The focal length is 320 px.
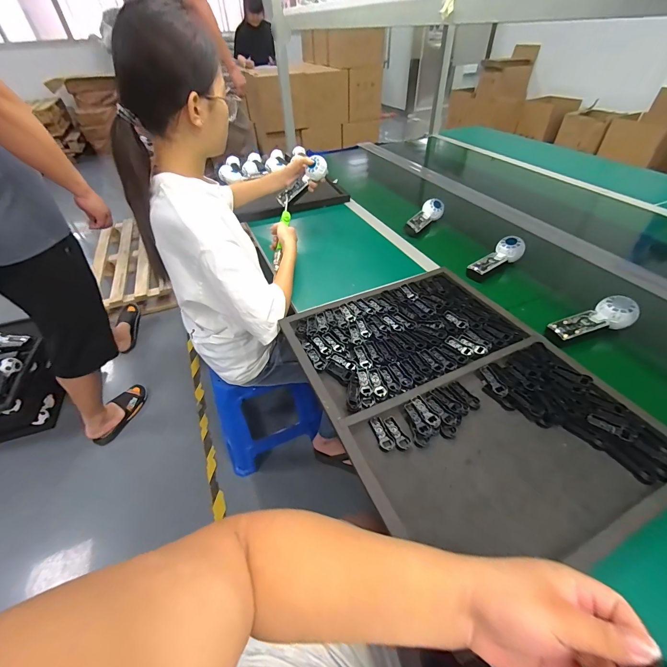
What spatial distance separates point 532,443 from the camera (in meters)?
0.47

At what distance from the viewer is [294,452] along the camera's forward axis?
1185 millimetres

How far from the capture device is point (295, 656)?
44.2cm

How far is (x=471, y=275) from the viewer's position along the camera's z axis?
765 millimetres

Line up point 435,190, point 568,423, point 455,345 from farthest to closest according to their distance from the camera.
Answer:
point 435,190, point 455,345, point 568,423

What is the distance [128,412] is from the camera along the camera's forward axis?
1.30 meters

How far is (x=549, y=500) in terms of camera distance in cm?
40.0

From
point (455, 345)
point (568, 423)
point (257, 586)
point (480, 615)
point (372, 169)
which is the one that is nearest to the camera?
point (480, 615)

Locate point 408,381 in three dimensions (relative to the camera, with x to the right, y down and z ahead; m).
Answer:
(0.126, 0.081, 0.537)

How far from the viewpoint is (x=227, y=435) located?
1090 mm

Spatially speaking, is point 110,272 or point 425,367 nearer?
point 425,367

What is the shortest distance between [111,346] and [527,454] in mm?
1329

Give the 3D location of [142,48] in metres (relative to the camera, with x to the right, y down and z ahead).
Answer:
(-0.309, -0.462, 0.517)

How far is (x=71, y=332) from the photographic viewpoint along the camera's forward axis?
1.06m

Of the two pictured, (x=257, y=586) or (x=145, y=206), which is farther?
(x=145, y=206)

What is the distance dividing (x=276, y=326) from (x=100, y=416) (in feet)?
3.27

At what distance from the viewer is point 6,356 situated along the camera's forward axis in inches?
49.63

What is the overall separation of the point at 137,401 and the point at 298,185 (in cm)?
110.9

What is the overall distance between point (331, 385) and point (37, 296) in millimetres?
1003

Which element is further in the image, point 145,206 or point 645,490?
point 145,206

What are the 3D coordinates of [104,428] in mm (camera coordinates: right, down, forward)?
(-887, 366, 1235)

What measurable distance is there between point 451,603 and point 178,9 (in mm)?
835

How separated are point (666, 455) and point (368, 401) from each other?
404 millimetres
